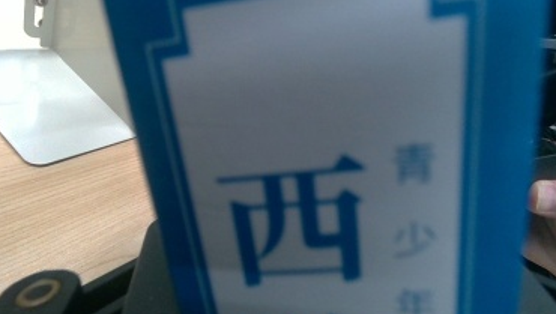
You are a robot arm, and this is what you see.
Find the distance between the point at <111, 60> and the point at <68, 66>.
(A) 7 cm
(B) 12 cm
A
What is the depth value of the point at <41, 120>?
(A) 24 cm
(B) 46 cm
A
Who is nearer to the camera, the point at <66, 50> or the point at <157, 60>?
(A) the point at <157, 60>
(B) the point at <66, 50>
A
